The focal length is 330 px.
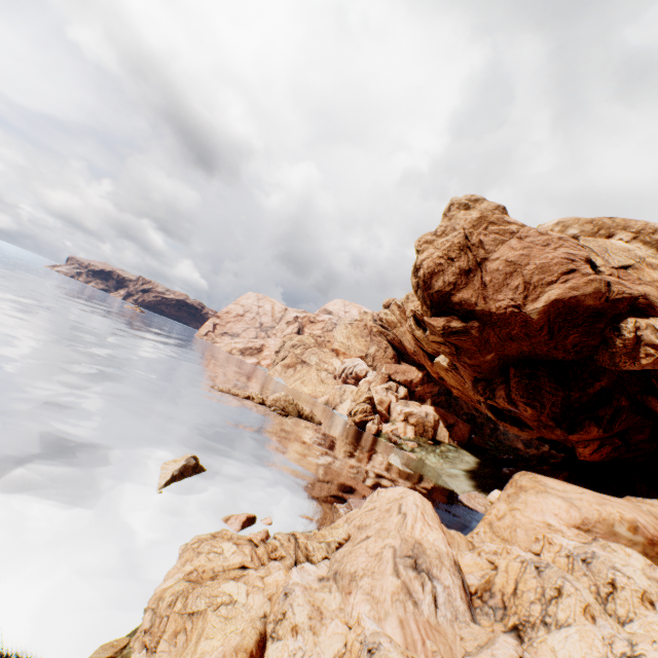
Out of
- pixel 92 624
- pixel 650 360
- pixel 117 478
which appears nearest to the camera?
pixel 92 624

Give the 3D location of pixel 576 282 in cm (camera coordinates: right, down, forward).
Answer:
(2339, -443, 3112)

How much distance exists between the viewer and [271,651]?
23.5 ft

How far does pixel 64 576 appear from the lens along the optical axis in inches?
380

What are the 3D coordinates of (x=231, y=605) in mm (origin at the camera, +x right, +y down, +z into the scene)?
(-2315, 6578, 7840)

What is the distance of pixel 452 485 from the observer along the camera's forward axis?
4544 cm

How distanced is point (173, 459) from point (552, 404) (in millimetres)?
38382

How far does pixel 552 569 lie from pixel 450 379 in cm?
5606

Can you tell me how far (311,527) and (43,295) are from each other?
75.6m

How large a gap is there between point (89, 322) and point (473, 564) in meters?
66.5

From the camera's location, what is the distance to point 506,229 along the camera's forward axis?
36938 mm

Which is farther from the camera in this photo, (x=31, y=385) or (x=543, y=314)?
(x=543, y=314)

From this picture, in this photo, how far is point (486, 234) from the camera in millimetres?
36938

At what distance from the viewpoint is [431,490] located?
1495 inches

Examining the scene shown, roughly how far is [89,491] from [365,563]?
40.4 feet

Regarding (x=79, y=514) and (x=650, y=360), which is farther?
(x=650, y=360)

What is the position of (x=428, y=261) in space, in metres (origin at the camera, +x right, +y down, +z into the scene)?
(12.29, -8.34, 40.75)

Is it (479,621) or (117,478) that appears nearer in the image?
(479,621)

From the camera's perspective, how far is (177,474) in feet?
57.3

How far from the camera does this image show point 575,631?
22.4 ft

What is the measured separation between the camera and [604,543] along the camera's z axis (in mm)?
8891

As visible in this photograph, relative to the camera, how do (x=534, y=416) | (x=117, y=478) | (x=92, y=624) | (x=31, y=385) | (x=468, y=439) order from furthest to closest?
(x=468, y=439)
(x=534, y=416)
(x=31, y=385)
(x=117, y=478)
(x=92, y=624)

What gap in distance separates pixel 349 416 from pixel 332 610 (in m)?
60.2
